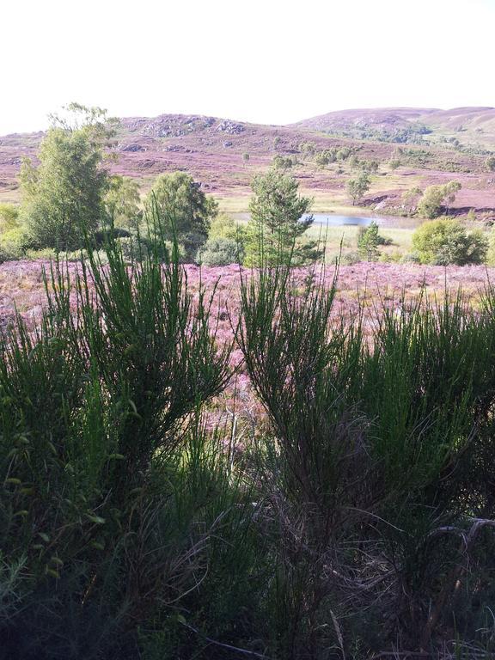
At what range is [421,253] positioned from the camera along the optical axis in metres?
30.1

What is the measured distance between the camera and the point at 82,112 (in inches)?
1441

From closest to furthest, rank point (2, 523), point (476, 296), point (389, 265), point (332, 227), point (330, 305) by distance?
point (2, 523) → point (330, 305) → point (476, 296) → point (389, 265) → point (332, 227)

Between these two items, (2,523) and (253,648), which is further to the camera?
(253,648)

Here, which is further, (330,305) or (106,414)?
(330,305)

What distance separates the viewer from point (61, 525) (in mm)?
2266

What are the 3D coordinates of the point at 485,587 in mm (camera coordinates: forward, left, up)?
(3135, -1397, -1507)

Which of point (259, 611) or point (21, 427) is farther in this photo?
point (259, 611)

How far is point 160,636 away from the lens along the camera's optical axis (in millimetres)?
2346

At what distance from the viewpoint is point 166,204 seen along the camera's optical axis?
2617 millimetres

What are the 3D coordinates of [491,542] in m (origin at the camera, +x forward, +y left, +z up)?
(3.35, -1.53, -1.33)

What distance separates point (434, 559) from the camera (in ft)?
10.0

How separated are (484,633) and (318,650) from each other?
0.79 metres

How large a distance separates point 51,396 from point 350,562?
6.92 ft

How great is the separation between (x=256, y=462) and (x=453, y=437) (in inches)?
43.4

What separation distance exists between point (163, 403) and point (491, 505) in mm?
2344

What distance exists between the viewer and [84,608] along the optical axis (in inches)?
94.0

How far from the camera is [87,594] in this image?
2.34m

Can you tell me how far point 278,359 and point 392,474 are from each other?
931 mm

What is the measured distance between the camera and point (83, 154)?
34.0 metres

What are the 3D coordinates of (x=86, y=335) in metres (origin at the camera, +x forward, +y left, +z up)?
(2.60, 0.78, -0.03)

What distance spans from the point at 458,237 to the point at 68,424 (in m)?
30.7

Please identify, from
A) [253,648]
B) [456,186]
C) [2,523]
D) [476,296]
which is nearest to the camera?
[2,523]
